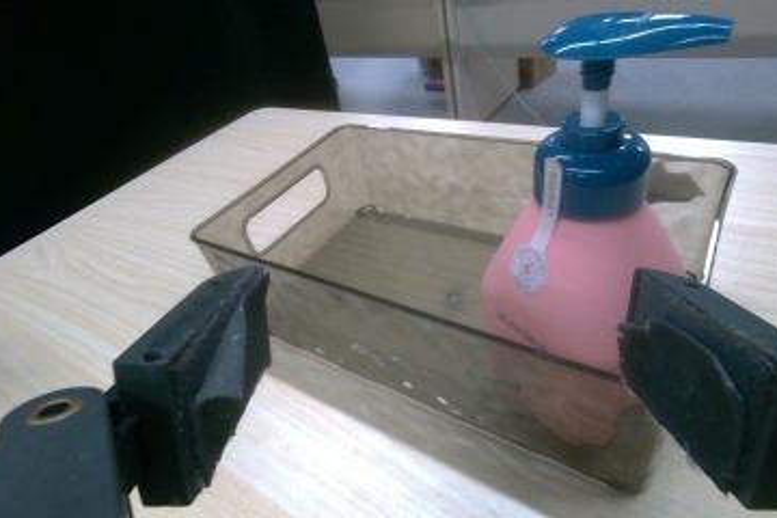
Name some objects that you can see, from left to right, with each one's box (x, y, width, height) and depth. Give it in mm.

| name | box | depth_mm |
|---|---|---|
| translucent brown plastic tray | [192, 125, 542, 365] | 363 |
| pink pump bottle | [481, 13, 251, 434] | 165 |

